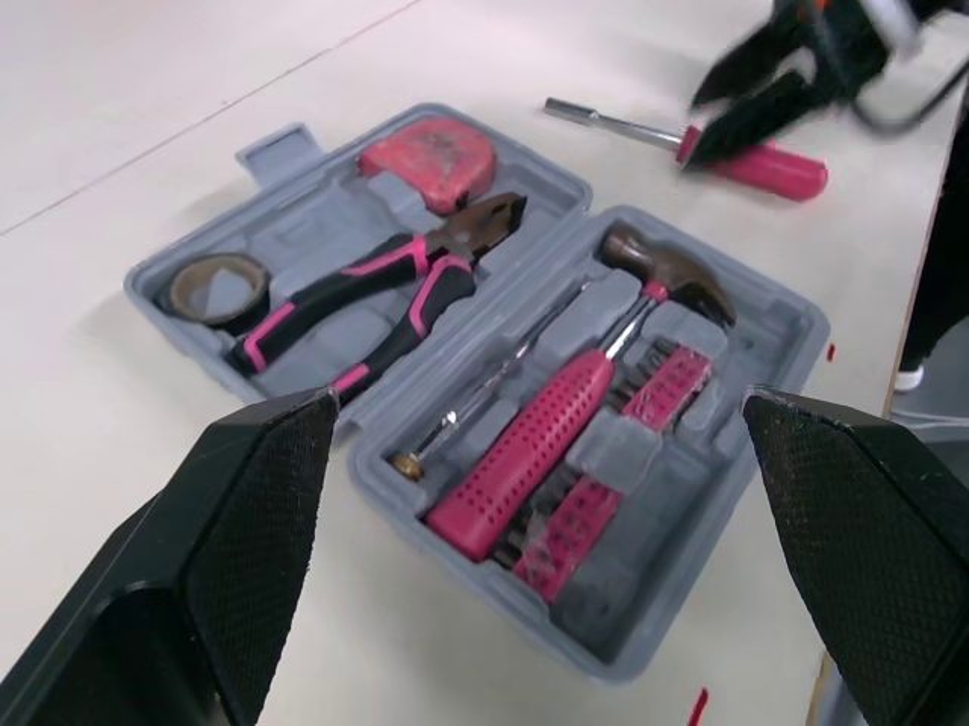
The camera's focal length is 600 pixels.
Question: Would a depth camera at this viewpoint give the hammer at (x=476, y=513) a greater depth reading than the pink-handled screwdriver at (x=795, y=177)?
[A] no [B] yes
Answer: [A] no

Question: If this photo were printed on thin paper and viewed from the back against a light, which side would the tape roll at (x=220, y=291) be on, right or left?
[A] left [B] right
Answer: [B] right

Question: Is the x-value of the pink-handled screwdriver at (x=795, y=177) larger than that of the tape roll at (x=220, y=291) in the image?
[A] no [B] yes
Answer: [B] yes

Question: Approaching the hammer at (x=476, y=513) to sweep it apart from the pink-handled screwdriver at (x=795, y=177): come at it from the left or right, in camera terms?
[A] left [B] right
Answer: [B] right

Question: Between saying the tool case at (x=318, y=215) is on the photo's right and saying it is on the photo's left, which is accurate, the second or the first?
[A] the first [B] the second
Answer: [B] the second

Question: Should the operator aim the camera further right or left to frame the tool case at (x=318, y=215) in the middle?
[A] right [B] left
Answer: [B] left

